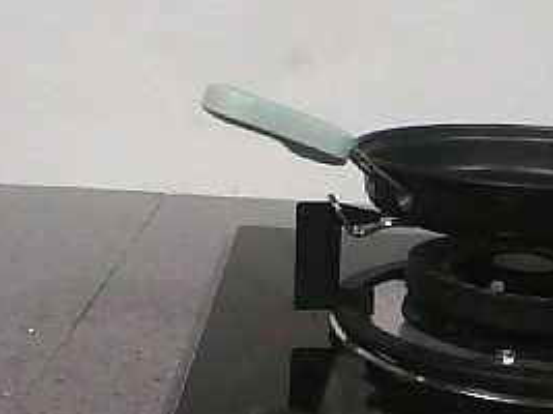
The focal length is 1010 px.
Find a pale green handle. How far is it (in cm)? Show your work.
Position in the image: (309, 135)
Opposite edges: (206, 95), (349, 152)
Span in the image = sqrt((349 - 206)^2 + (152 - 95)^2) = 154 px
Actual span ≈ 6.2 cm
Distance from the camera = focal length * actual span / span in the image = 1010 * 6.2 / 154 = 40.7 cm
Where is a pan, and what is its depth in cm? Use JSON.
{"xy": [539, 166], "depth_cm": 52.6}
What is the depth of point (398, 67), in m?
0.723
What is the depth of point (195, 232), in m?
0.649
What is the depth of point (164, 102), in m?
0.732
